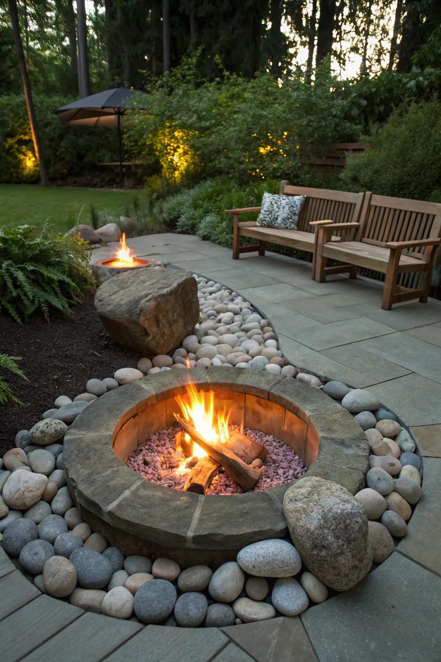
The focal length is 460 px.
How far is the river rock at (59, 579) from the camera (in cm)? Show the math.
Edges: (59, 555), (59, 598)
Real size ≈ 14.7 cm
Size in the image = 598 − 555 = 43 px
Distance from the camera = focal length × real size / size in the image = 460 × 14.7 / 43 = 157.3 cm
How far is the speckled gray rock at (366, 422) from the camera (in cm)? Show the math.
Edges: (361, 411), (370, 428)
Real size ≈ 10.4 cm
Size in the image = √((370 − 361)² + (428 − 411)²) = 19 px
Distance from the camera = focal length × real size / size in the image = 460 × 10.4 / 19 = 251.8 cm
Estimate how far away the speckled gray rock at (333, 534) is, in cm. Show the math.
Edges: (303, 477), (357, 583)
Real size ≈ 40.3 cm
Size in the image = √((357 − 303)² + (583 − 477)²) = 119 px
Distance from the camera = focal length × real size / size in the image = 460 × 40.3 / 119 = 155.8 cm
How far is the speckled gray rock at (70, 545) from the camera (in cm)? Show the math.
Edges: (55, 554), (77, 536)
Real size ≈ 11.1 cm
Size in the image = √((77 − 55)² + (554 − 536)²) = 28 px
Distance from the camera = focal length × real size / size in the image = 460 × 11.1 / 28 = 182.4 cm
